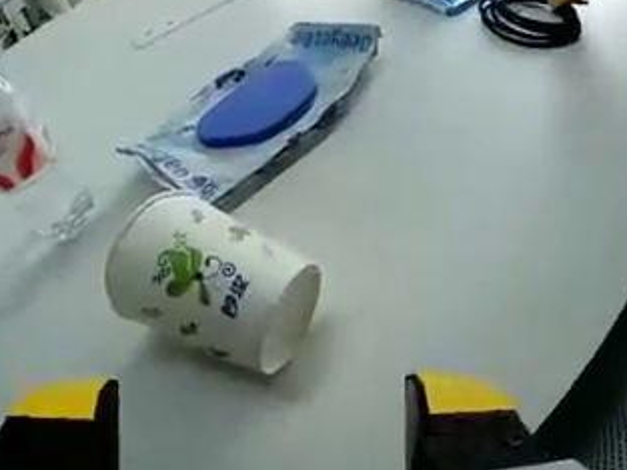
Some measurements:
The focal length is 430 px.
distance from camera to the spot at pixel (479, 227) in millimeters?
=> Approximately 218 millimetres.
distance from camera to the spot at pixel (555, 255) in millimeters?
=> Approximately 197 millimetres.
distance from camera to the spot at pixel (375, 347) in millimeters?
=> Approximately 192 millimetres.
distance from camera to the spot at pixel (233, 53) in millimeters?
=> Approximately 401 millimetres.
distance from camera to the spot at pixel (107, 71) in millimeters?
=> Approximately 465 millimetres.
